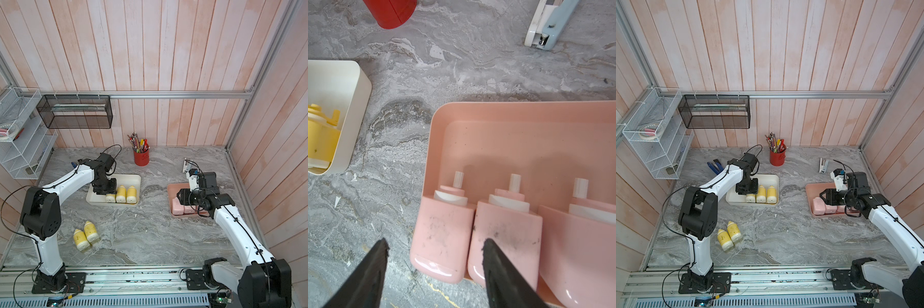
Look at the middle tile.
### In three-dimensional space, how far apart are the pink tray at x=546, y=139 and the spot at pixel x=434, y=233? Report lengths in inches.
roughly 6.8 in

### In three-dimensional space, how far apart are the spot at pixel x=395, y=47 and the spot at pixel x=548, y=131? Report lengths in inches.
roughly 11.4 in

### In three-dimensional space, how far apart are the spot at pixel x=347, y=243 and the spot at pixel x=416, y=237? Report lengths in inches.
roughly 6.9 in

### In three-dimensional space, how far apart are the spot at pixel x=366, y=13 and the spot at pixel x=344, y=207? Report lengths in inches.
roughly 14.6 in

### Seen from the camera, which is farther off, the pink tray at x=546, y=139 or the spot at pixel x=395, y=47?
the spot at pixel x=395, y=47

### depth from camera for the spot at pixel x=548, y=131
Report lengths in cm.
roughly 23.6 cm

